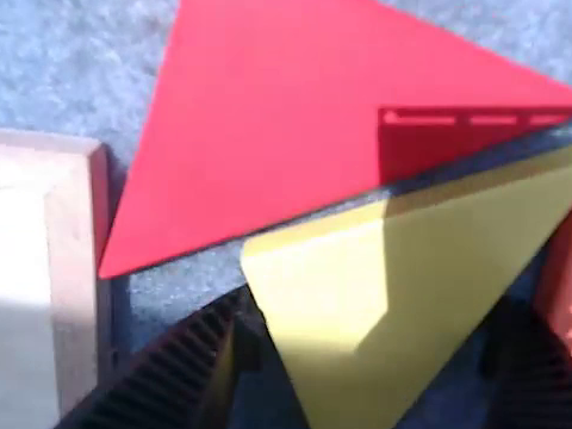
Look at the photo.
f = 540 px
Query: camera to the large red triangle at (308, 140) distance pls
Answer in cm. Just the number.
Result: 9.3
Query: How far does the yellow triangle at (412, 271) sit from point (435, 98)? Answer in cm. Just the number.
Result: 3.3
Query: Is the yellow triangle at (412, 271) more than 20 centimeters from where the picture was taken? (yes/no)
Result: no
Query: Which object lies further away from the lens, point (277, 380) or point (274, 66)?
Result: point (277, 380)
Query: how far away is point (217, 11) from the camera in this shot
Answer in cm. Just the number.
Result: 8.5
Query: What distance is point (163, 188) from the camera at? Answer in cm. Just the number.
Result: 9.9
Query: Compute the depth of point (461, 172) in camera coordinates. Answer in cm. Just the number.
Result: 10.4
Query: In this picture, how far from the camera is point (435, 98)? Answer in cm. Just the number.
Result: 8.9
